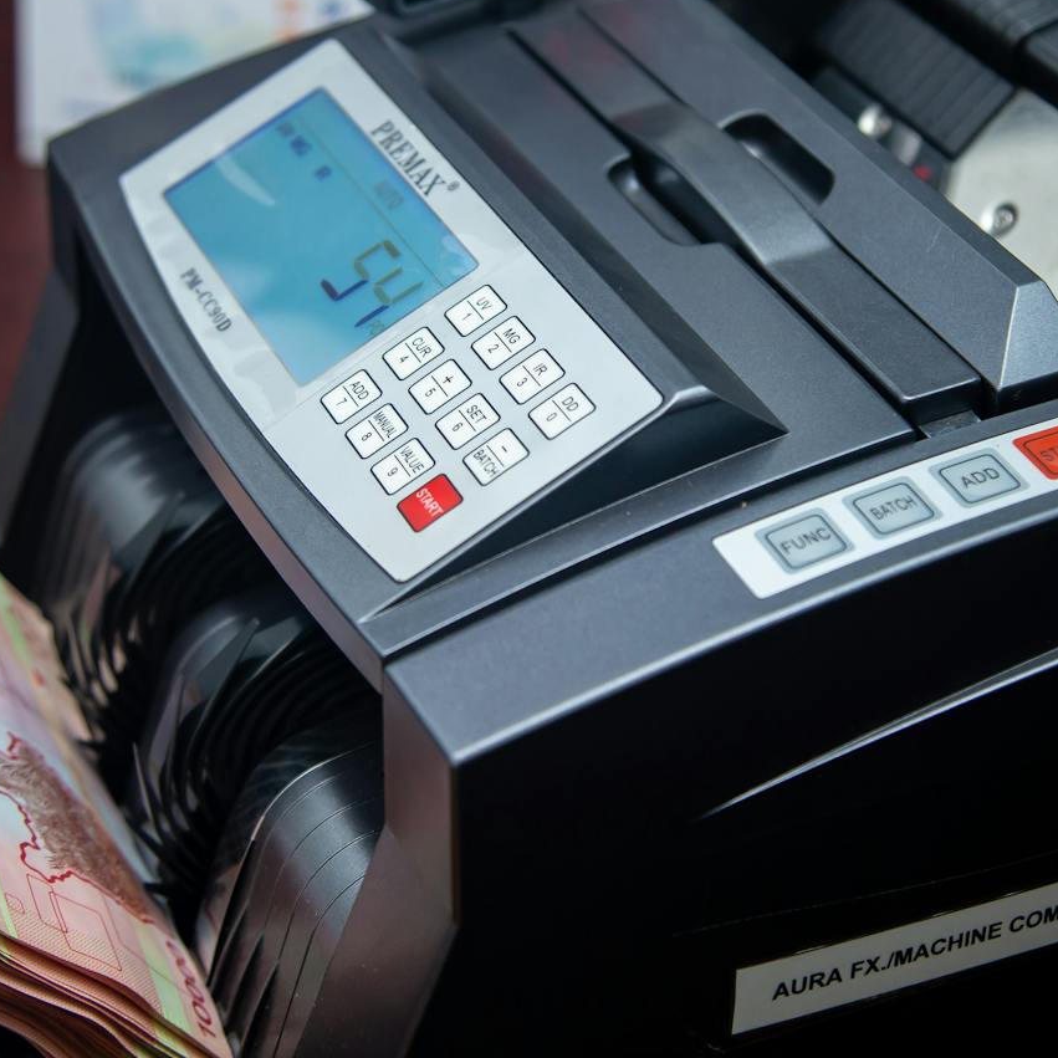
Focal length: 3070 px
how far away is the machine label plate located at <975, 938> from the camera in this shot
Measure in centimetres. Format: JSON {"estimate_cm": 60.9}
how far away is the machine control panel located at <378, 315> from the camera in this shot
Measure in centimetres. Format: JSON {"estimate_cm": 62.6}
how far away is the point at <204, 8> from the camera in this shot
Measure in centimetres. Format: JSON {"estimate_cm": 94.6}
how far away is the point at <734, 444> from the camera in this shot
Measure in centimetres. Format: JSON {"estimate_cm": 59.0}
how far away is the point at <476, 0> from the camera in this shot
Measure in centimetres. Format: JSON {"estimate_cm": 70.2}
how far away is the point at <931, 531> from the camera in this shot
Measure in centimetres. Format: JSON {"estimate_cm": 56.7}
